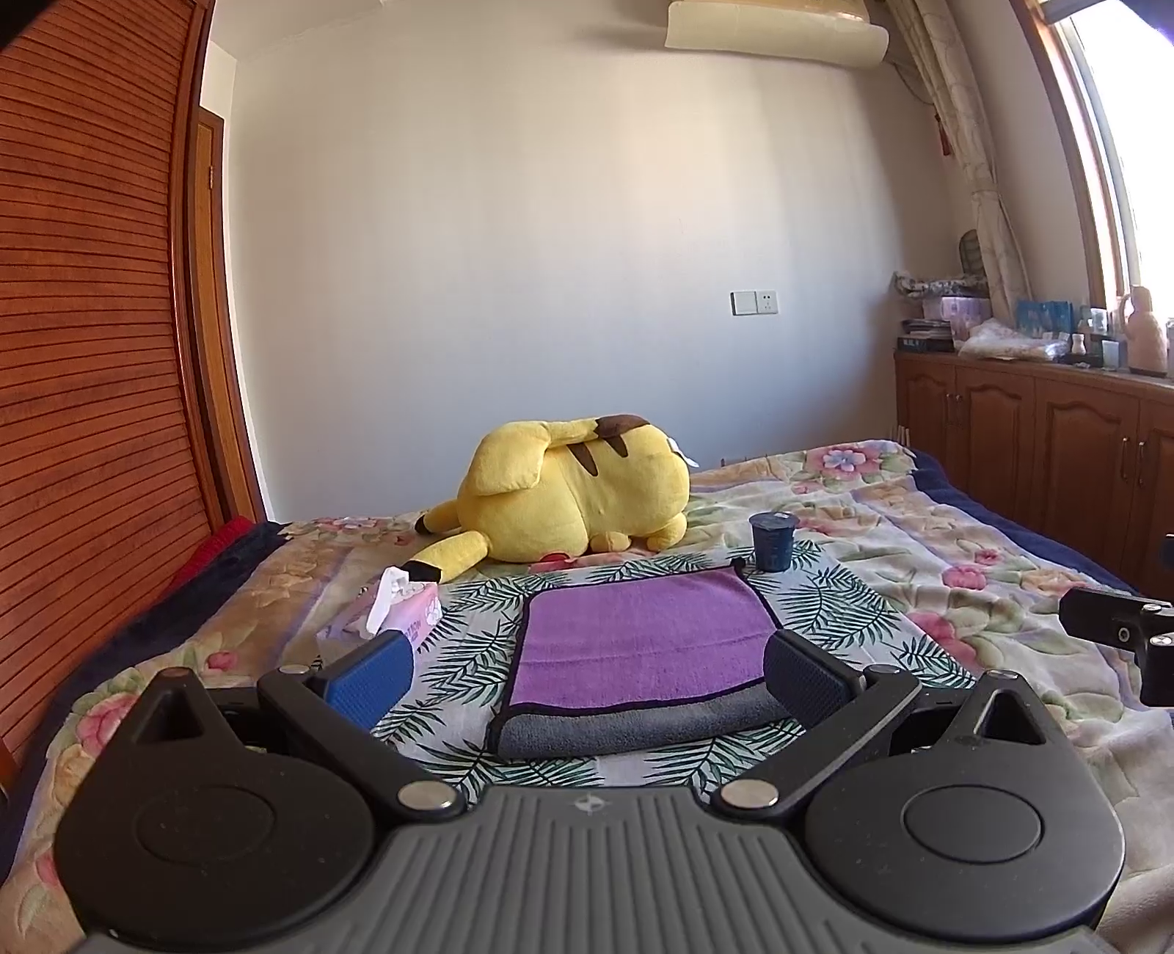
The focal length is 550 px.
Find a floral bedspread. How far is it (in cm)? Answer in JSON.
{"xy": [947, 584], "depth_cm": 60.8}
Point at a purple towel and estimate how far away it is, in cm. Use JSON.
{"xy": [633, 664], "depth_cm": 51.5}
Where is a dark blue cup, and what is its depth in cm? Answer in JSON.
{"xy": [772, 531], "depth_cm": 66.7}
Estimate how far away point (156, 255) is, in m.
0.669
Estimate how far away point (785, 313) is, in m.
1.748
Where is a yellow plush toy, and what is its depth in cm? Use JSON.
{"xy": [544, 488], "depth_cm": 83.0}
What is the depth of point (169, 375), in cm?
74.1
